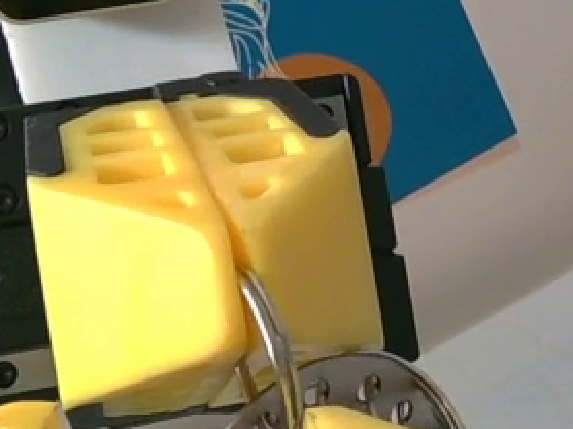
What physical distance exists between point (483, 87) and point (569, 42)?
0.10 metres

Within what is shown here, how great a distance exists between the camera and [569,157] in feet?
2.90

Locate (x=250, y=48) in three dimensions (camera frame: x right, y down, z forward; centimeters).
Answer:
(-3.5, -15.7, 75.9)

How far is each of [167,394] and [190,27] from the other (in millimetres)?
103

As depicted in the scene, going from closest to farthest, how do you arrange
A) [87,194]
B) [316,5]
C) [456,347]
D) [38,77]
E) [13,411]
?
[13,411]
[87,194]
[38,77]
[316,5]
[456,347]

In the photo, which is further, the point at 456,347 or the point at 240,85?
the point at 456,347

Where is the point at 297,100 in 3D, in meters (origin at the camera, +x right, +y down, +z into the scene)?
(0.002, -0.021, 0.151)

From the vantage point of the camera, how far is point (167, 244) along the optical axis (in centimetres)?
10.1

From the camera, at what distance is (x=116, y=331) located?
4.15 inches

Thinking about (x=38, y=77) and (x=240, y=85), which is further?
(x=38, y=77)

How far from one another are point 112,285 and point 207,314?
0.61 inches

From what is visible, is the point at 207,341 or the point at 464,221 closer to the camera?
the point at 207,341

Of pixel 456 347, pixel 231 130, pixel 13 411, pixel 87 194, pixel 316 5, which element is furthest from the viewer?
pixel 456 347

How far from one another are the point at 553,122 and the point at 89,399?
2.699 ft

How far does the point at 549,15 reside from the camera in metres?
0.83

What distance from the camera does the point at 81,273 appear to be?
10.9 cm

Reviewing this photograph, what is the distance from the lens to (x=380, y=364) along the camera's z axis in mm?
121

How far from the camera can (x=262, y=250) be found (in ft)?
0.33

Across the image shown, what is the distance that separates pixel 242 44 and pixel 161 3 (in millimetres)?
586

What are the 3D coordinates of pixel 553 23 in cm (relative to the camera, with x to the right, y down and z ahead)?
(26.1, -19.0, 83.1)

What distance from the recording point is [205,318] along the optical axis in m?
0.10

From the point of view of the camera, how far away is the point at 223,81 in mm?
171
